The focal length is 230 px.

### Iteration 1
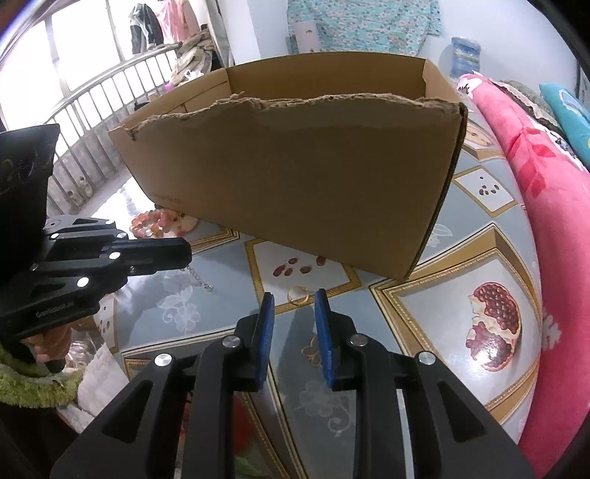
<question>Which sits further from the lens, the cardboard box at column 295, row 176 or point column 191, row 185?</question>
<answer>point column 191, row 185</answer>

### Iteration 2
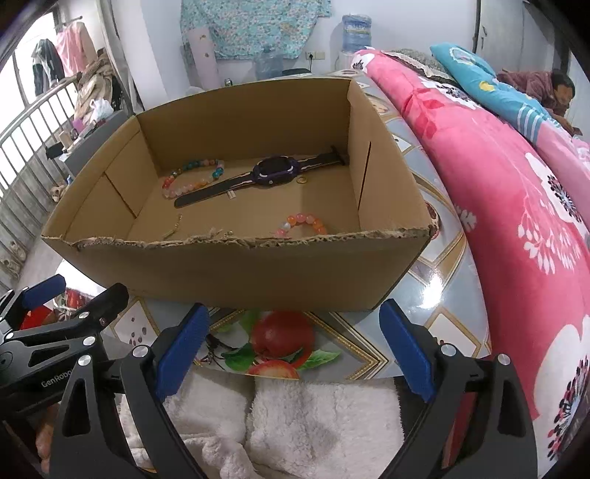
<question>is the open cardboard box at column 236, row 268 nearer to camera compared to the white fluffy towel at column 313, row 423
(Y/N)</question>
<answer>Y</answer>
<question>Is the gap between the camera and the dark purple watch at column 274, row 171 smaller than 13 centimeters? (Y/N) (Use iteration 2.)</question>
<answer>N</answer>
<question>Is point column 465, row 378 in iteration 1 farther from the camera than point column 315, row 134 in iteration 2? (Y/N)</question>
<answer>N</answer>
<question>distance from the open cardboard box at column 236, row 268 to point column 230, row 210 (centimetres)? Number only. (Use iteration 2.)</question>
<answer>15.1</answer>
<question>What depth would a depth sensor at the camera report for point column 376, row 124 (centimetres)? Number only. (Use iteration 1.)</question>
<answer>6.5</answer>
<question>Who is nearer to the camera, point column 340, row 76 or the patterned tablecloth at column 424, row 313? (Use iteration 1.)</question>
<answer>patterned tablecloth at column 424, row 313</answer>
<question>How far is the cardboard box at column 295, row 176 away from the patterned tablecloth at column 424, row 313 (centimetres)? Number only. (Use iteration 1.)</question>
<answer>10.8</answer>
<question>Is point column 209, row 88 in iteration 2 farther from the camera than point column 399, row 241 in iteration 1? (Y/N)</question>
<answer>Y</answer>
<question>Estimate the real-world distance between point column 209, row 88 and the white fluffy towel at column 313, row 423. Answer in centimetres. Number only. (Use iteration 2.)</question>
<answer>224.0</answer>
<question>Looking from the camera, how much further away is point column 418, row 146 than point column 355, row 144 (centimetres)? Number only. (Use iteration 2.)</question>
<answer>7.6</answer>
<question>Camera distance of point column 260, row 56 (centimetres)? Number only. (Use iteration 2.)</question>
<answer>142.5</answer>
